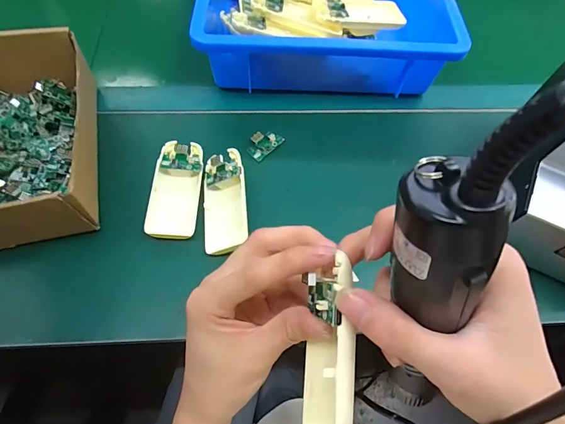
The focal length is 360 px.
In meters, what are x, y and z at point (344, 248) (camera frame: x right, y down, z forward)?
(0.032, 0.019, 0.187)

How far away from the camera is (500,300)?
0.160 m

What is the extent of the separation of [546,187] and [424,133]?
142 mm

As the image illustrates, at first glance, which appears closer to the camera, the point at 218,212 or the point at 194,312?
the point at 194,312

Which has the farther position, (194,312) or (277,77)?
(277,77)

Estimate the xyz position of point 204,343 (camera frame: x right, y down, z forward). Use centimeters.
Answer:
(-4.5, 7.6, 20.9)

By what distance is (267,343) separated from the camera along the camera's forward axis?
7.97 inches

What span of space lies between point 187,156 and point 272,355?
0.232 metres

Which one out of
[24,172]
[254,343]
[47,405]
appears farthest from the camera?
[47,405]

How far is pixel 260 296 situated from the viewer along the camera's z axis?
23.5 centimetres

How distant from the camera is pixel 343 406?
6.62 inches

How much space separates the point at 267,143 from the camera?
395 mm

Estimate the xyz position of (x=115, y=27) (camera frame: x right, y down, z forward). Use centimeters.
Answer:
(-56.1, -61.8, 120.9)

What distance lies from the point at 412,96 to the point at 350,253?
0.337 meters

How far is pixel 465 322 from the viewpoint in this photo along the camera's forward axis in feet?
0.536

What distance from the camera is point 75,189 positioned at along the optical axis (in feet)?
0.972

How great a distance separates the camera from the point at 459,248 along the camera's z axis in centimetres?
12.7

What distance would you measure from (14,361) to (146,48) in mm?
1081

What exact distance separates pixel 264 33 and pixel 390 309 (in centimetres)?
31.7

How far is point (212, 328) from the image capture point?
0.676ft

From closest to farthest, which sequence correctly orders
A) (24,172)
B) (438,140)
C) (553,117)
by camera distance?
(553,117) → (24,172) → (438,140)

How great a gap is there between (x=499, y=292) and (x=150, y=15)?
138.7 centimetres

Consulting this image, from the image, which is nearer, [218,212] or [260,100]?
[218,212]
